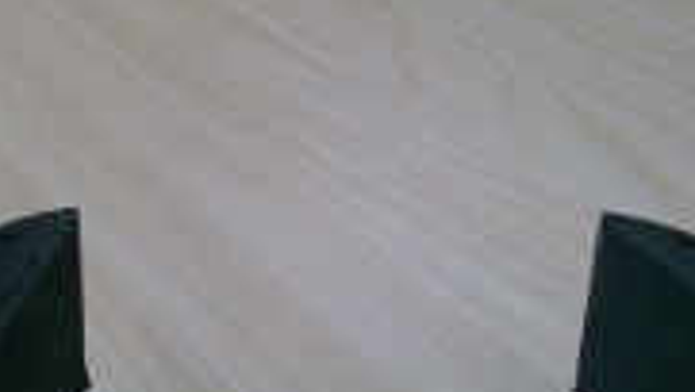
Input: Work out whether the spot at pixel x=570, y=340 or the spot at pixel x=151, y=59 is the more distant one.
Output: spot at pixel x=151, y=59
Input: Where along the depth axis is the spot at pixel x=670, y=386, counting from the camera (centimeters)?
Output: 8.8
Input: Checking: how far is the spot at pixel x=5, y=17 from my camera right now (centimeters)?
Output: 28.0
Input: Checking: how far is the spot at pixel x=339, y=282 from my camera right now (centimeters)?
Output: 19.0
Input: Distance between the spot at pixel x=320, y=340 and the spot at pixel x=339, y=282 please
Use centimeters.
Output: 1.6
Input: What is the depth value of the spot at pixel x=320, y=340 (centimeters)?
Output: 18.0
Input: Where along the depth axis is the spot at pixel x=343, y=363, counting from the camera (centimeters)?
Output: 17.5
